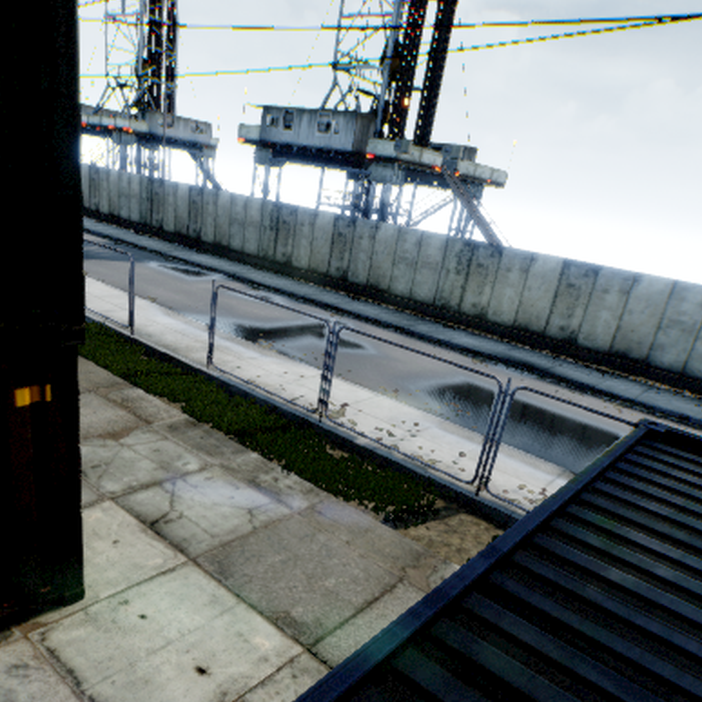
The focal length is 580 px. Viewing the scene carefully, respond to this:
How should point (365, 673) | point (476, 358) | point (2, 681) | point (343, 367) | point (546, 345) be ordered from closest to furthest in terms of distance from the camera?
point (365, 673) < point (2, 681) < point (343, 367) < point (476, 358) < point (546, 345)

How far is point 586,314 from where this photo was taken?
21958 millimetres

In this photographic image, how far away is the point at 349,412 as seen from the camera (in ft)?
43.4

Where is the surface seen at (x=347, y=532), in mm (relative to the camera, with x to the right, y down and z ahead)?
(-65, 2718, 8356)

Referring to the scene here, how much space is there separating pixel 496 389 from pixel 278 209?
57.0 ft

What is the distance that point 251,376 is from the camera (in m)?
14.6

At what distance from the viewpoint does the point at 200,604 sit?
6329 mm

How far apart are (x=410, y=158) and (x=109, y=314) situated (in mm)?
20265

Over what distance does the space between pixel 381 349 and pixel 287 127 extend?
1949 centimetres

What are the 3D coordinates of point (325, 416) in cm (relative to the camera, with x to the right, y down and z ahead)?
(-56, 142, 1219)

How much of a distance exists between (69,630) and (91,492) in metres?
2.90

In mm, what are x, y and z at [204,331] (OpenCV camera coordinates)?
(-4565, -538, 17978)

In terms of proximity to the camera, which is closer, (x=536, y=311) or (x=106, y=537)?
(x=106, y=537)

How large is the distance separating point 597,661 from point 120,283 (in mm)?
23851

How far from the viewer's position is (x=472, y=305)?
2467 cm

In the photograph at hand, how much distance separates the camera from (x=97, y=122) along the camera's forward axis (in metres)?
54.8

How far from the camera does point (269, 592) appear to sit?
22.2 feet

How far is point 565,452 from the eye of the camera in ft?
44.5

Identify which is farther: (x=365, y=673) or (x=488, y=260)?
(x=488, y=260)

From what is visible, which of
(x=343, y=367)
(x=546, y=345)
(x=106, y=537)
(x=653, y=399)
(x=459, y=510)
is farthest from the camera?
(x=546, y=345)

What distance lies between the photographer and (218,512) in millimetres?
8298

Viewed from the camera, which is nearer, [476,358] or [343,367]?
[343,367]

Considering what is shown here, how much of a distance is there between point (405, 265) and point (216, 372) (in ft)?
45.8
